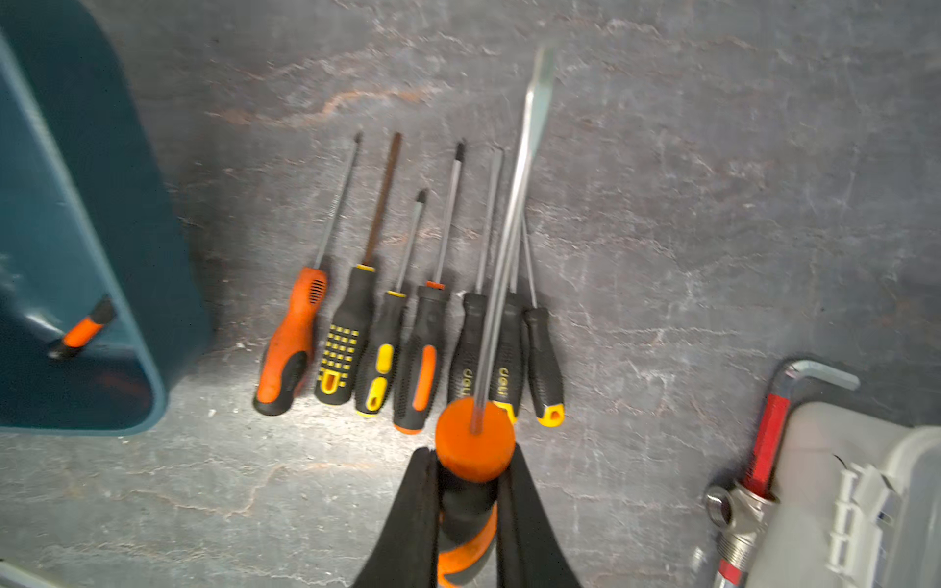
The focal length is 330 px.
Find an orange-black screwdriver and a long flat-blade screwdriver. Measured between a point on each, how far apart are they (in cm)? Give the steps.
Orange-black screwdriver: pixel (419, 362), depth ≈ 22.1 cm
Long flat-blade screwdriver: pixel (344, 344), depth ≈ 22.7 cm
Gap across the image ≈ 5.3 cm
Depth gap = 22.7 - 22.1 = 0.6 cm
Total distance = √(gap across the image² + depth gap²) = √(5.3² + 0.6²) = 5.3 cm
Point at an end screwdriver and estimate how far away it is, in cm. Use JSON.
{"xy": [547, 393], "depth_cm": 22.6}
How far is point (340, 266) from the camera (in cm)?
25.3
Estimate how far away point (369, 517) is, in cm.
25.3
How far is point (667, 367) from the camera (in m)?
0.24
